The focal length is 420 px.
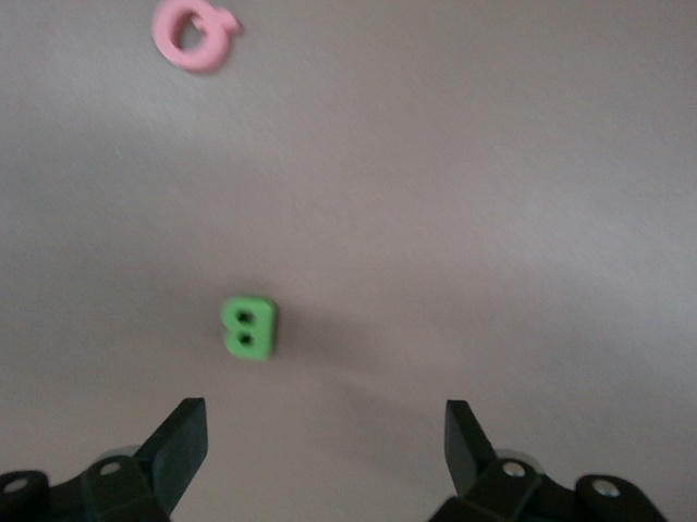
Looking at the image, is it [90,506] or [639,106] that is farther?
[639,106]

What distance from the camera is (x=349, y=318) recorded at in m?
0.223

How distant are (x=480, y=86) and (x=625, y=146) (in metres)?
0.078

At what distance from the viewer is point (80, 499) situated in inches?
3.95

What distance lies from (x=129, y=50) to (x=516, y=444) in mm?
288

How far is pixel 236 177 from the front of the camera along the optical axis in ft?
0.704

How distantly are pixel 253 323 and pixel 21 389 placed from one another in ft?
0.464

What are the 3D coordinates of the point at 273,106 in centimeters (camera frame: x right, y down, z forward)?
(-3.9, -7.9, 20.9)

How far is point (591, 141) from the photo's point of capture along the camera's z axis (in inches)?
8.13

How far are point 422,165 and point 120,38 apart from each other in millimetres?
162

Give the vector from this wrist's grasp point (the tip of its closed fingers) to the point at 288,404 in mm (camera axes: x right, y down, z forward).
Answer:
(-25, 14, 67)

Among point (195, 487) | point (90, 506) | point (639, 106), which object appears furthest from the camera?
point (195, 487)

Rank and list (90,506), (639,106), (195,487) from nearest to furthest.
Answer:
1. (90,506)
2. (639,106)
3. (195,487)

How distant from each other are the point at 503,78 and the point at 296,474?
23.7cm

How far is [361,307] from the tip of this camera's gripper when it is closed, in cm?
7.2

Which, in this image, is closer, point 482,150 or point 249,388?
point 482,150

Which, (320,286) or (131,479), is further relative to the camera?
(320,286)

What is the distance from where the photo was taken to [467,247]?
0.216 metres

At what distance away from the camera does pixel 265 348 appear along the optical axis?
0.717 feet

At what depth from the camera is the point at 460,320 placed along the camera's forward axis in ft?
0.727

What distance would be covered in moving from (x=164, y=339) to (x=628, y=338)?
248mm

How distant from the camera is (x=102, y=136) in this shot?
214mm

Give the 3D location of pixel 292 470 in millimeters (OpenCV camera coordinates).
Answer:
(-34, 116, 237)

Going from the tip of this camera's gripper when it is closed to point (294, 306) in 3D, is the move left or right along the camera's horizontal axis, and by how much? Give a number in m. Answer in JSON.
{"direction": "left", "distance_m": 0.020}

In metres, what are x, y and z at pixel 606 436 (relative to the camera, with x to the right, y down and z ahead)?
(0.139, 0.094, 0.229)

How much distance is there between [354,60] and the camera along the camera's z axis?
0.671 ft

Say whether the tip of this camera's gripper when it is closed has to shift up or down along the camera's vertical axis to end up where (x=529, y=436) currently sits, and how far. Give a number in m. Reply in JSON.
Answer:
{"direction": "down", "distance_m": 0.032}
